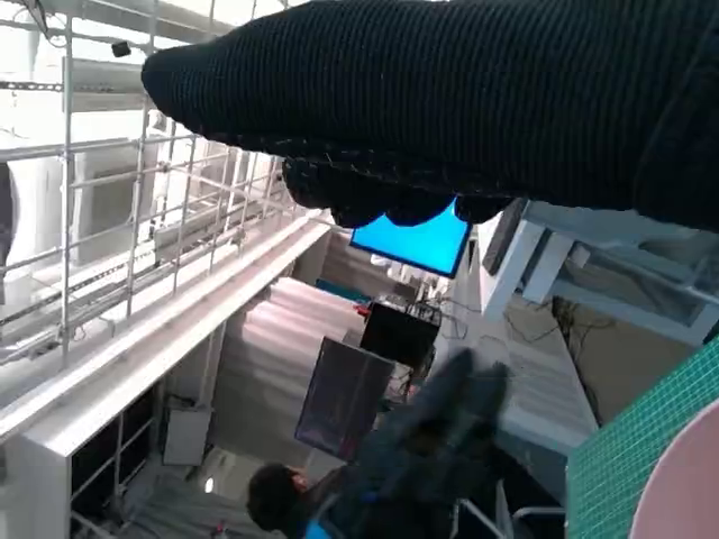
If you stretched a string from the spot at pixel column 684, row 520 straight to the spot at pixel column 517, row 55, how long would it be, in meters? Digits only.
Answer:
0.287
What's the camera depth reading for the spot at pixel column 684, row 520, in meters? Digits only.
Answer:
0.239
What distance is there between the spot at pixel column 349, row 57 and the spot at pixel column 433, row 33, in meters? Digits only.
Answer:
0.012
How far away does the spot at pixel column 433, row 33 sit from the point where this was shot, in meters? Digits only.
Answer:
0.060
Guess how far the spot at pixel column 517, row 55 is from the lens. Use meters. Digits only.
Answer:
0.057
